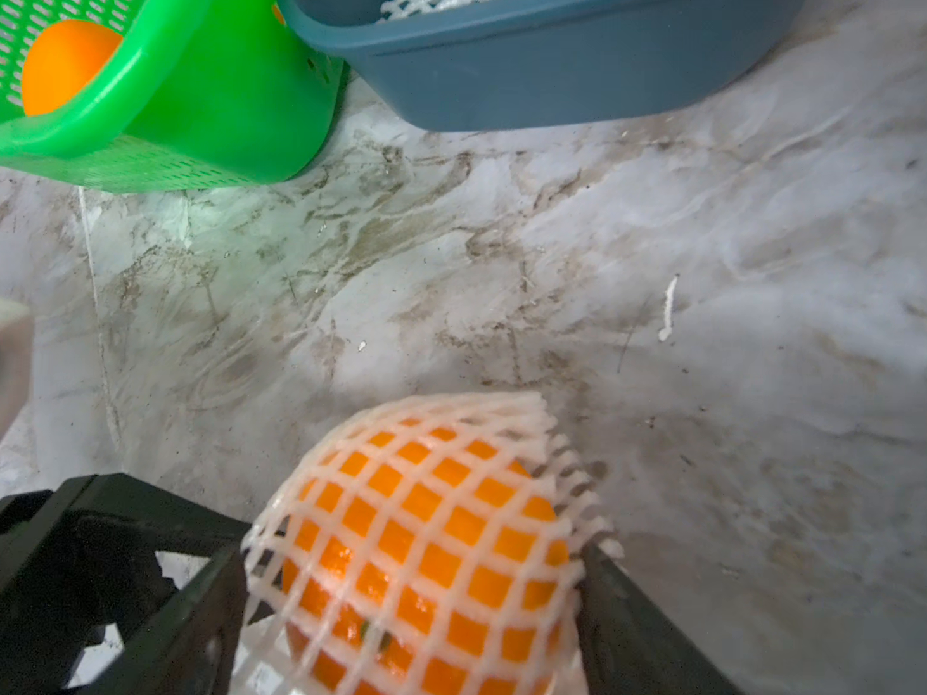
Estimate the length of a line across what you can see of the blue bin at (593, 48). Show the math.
Actual size ≈ 13.2 cm
Opposite edges: (304, 40), (778, 40)
Apparent size = 778 − 304 = 474 px
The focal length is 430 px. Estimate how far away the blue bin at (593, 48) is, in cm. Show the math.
Depth = focal length × actual size / apparent size = 430 × 13.2 / 474 = 12.0 cm
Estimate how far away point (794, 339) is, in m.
0.11
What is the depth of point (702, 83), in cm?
12.3
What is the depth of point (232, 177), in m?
0.20
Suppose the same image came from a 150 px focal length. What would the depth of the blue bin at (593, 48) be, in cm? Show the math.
Depth = focal length × actual size / apparent size = 150 × 13.2 / 474 = 4.2 cm
